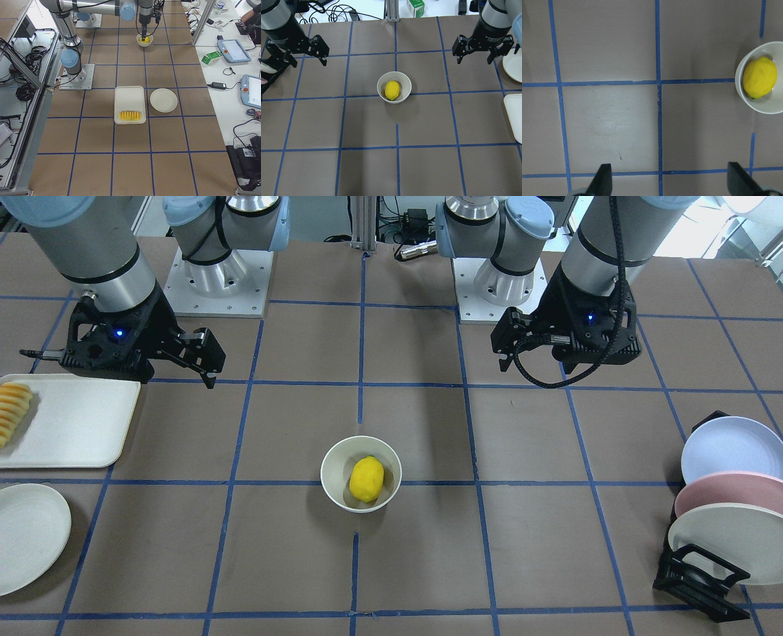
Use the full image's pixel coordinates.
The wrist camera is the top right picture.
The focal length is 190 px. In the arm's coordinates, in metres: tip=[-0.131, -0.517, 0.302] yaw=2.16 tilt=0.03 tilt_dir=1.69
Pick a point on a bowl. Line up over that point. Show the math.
Bowl: at (766, 108)
Spot straight below the gripper: (656, 106)
Gap right in the picture: about 0.246 m
Gap up in the picture: about -0.002 m
Picture right, in the arm's axes = (cos(yaw), sin(yaw)) = (cos(2.16), sin(2.16)) = (-0.556, 0.831)
Picture up, in the arm's axes = (-sin(yaw), cos(yaw)) = (-0.831, -0.556)
Move = gap right * picture right + gap up * picture up = 0.246 * (-0.556, 0.831) + (-0.002) * (-0.831, -0.556) = (-0.135, 0.206) m
Goal = tip + move = (-0.131, -0.517) + (-0.135, 0.206) = (-0.266, -0.311) m
Distance to move = sqrt((-0.135)^2 + 0.206^2) = 0.246 m
Lined up before moving (within 0.02 m)? 0.246 >= 0.02, so no
